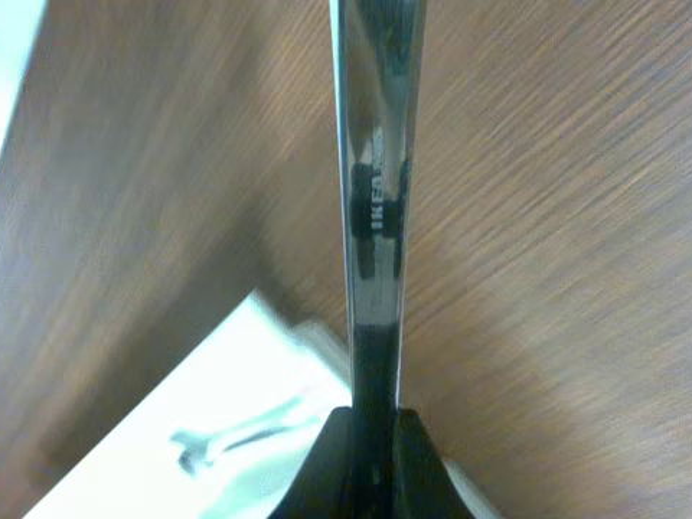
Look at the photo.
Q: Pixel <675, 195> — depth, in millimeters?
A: 158 mm
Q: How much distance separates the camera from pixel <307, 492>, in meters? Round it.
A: 0.06 m
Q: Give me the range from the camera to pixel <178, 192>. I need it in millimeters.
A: 257 mm
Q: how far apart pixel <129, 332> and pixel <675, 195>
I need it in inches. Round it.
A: 13 in
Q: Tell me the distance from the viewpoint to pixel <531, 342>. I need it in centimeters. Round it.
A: 20 cm
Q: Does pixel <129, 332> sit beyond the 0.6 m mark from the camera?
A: nope
